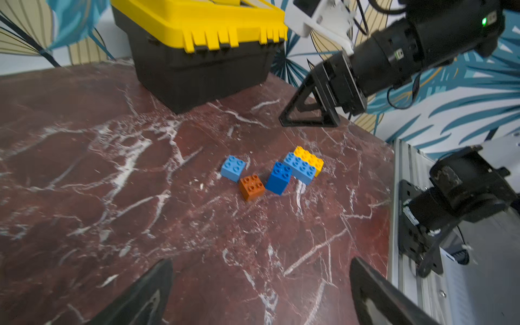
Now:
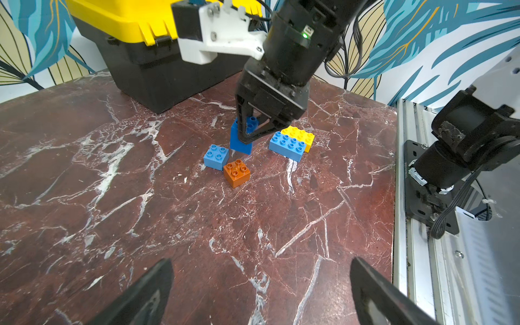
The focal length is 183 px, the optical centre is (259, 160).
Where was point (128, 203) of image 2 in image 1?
[144, 202]
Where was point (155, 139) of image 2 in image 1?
[173, 139]
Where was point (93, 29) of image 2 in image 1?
[135, 25]
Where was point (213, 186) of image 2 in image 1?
[227, 197]
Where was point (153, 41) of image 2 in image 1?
[192, 49]
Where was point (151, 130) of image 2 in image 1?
[170, 129]
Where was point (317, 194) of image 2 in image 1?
[322, 219]
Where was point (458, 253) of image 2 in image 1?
[442, 293]
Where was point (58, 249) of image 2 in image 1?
[72, 240]
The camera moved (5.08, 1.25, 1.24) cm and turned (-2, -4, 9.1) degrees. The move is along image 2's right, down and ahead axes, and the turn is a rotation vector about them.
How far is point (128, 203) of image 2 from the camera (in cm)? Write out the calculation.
In image 1: (144, 202)
Lens distortion: small
Without the rotation = (144, 202) rotated by (2, 4, -9.1) degrees = (169, 210)
Shift in x = 169 − 128 = 41 px
Pixels from centre = 169 − 259 = -90 px
Depth = (focal length × move right − pixels from centre × move ahead) ÷ shift = (183 × 5.08 − (-90) × 1.24) ÷ 41 = (929.64 − (-111.6)) ÷ 41 = 1041.24 ÷ 41 = 25.4 cm
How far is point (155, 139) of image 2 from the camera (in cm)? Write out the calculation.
In image 1: (173, 139)
Lens distortion: small
Without the rotation = (173, 139) rotated by (2, 4, -9.1) degrees = (185, 146)
Shift in x = 185 − 155 = 30 px
Pixels from centre = 185 − 259 = -74 px
Depth = (focal length × move right − pixels from centre × move ahead) ÷ shift = (183 × 5.08 − (-74) × 1.24) ÷ 30 = (929.64 − (-91.76)) ÷ 30 = 1021.4 ÷ 30 = 34.0 cm
